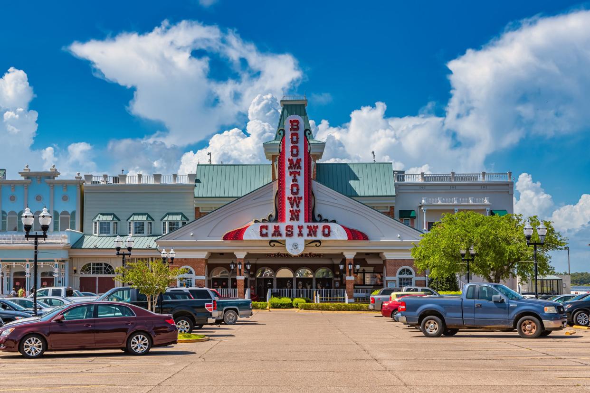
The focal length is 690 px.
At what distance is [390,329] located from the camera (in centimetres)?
2973

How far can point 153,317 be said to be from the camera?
1903 cm

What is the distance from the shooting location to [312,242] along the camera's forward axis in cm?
5100

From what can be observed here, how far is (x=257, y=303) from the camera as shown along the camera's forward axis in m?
48.2

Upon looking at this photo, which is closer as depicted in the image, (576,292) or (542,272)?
(542,272)

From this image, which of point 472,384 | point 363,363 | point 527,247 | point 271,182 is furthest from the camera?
point 271,182

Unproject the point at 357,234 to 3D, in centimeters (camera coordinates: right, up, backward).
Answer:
(462, -281, -5050)

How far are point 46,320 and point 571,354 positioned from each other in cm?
1376

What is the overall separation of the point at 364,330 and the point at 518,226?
17.1 meters

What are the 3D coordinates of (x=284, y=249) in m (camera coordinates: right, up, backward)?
(-0.80, -3.96, -51.50)

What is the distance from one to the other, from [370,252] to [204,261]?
12.6m

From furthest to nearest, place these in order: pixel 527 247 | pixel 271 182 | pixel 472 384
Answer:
pixel 271 182
pixel 527 247
pixel 472 384

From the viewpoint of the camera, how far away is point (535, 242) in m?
31.2

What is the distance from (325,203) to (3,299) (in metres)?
28.0

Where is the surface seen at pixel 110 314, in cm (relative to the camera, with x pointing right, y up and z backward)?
(-499, -321, -1864)

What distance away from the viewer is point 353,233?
50.5 meters

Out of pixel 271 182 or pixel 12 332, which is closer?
pixel 12 332

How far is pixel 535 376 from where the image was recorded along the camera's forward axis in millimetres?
13820

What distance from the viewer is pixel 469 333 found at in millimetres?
26250

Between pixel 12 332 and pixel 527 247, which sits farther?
pixel 527 247

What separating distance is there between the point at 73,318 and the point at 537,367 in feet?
38.5

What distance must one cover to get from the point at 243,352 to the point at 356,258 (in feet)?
119

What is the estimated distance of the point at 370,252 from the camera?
52719mm
